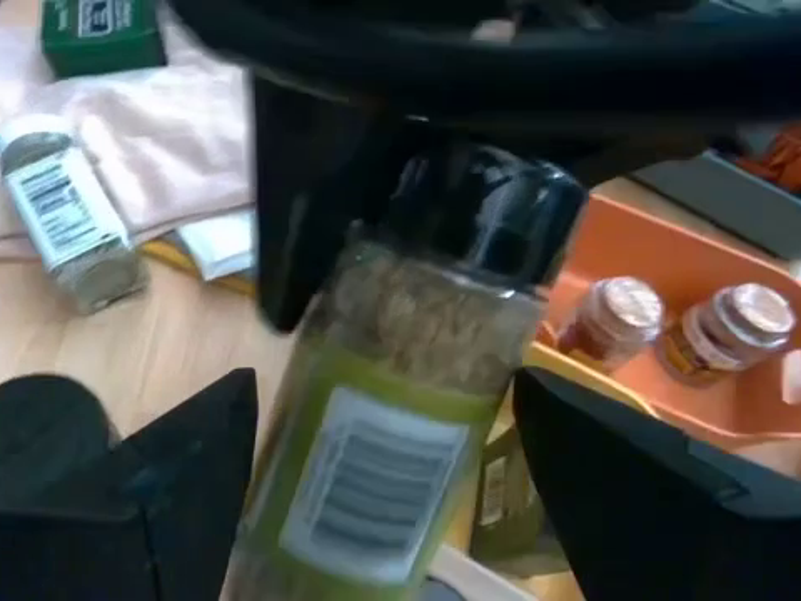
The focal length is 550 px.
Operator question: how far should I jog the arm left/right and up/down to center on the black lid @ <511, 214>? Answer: About 1.8 cm to the right and 3.8 cm up.
